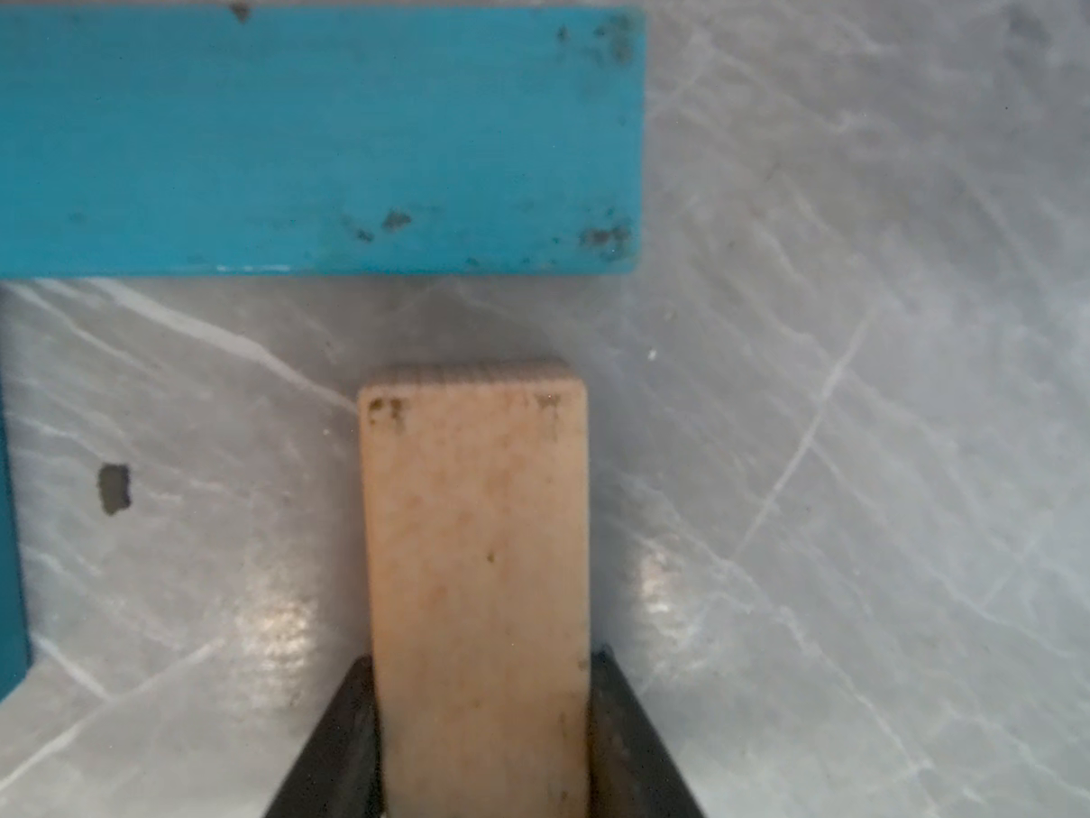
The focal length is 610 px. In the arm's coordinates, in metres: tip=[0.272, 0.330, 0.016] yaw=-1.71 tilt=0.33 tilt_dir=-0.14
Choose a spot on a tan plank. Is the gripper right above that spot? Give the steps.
Tan plank: pixel (471, 437)
Spot straight below the gripper: (490, 691)
Error right in the image ≈ -0.003 m
Error up in the image ≈ 0.041 m
Image right, in the arm's axes = (cos(yaw), sin(yaw)) = (cos(-1.71), sin(-1.71)) = (-0.139, -0.990)
Image up, in the arm's axes = (-sin(yaw), cos(yaw)) = (0.990, -0.139)
Move = error right × image right + error up × image up = -0.003 × (-0.139, -0.990) + 0.041 × (0.990, -0.139) = (0.041, -0.003) m
New position = tip + move = (0.272, 0.330) + (0.041, -0.003) = (0.313, 0.327) m
Length of the move = √(0.041² + (-0.003)²) = 0.041 m
Lined up (within 0.02 m)? 0.041 ≥ 0.02, so no
